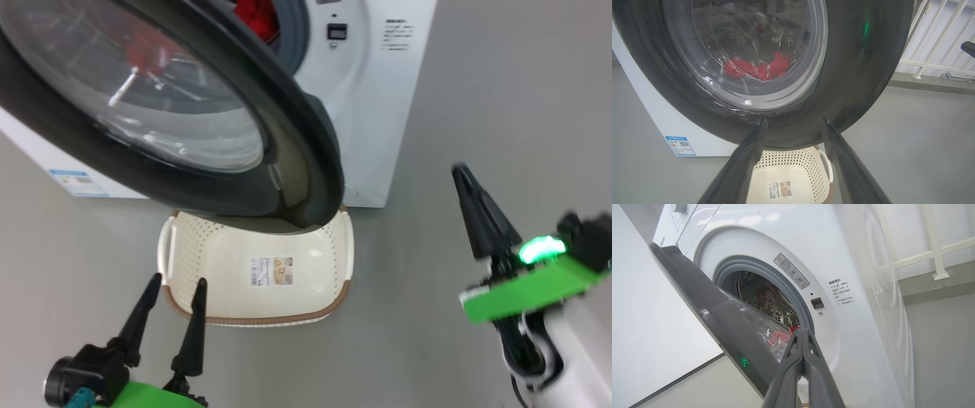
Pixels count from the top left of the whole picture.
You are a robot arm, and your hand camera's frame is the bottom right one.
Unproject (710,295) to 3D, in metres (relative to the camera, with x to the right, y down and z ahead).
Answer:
(-0.089, -0.011, 0.172)

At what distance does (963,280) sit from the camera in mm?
731

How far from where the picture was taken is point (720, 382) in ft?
4.124

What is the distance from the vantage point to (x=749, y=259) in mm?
347

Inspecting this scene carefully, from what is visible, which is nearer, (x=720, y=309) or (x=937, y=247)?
(x=720, y=309)

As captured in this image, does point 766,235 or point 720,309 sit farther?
point 766,235

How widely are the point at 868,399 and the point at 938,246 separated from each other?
2.893 feet

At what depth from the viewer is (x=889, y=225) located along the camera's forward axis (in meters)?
0.882

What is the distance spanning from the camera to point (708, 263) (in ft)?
1.279

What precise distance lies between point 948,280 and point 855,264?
931 mm

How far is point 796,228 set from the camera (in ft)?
0.802

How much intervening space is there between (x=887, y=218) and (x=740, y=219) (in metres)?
0.929

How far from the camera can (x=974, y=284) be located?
2.268 ft

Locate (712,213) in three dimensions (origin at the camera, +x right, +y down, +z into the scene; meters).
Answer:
(-0.161, -0.182, 0.309)

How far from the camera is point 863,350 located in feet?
0.972

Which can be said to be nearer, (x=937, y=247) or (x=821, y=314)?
(x=821, y=314)

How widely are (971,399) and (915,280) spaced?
72.2cm
